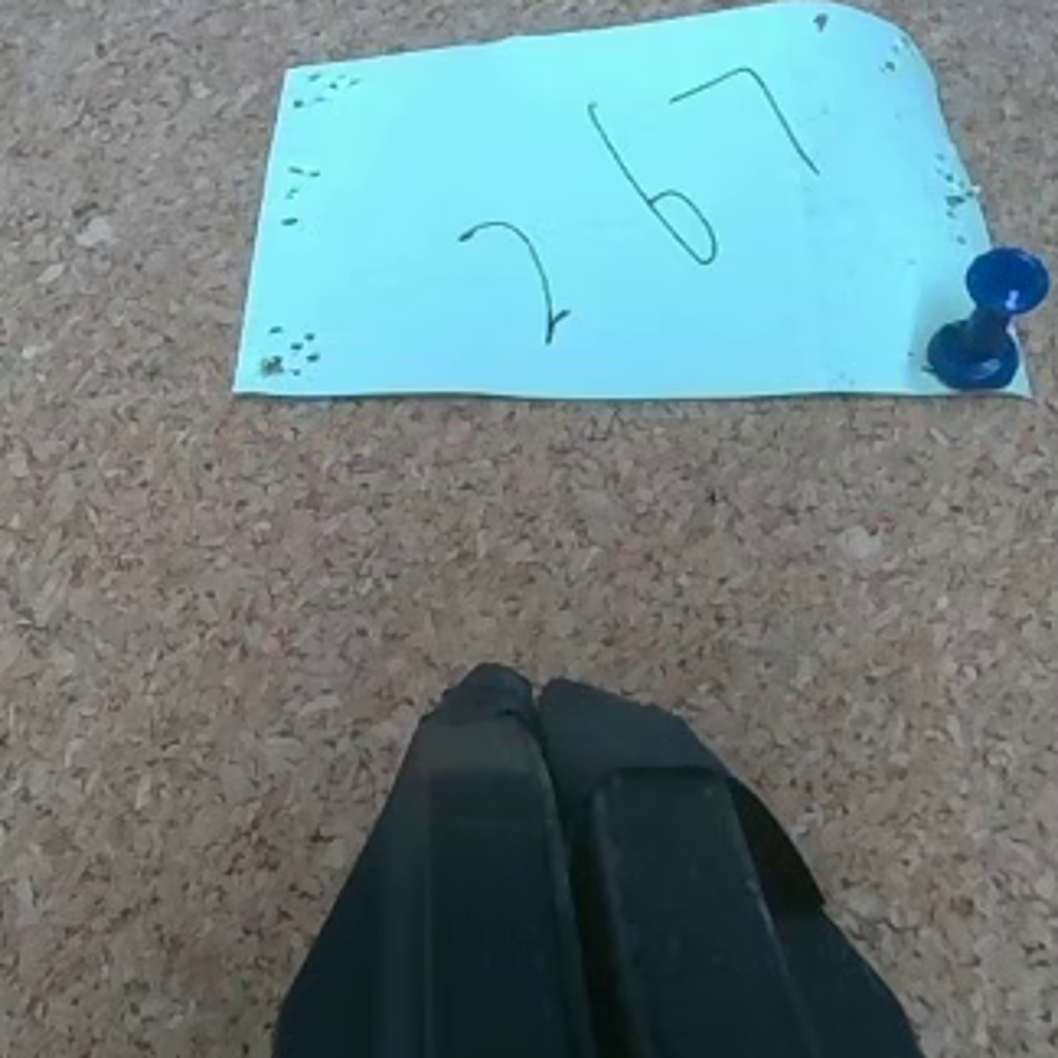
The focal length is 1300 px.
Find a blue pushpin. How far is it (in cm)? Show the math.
Pixel: (971, 351)
Opposite edges: (961, 391), (1014, 251)
Size in pixels = sqrt((1014 - 961)^2 + (391 - 251)^2) = 150 px
Actual size: about 1.3 cm
Depth = focal length * actual size / size in pixels = 1300 * 1.3 / 150 = 11.3 cm
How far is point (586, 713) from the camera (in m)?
0.093
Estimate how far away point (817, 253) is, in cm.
13.2
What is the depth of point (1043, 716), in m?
0.105
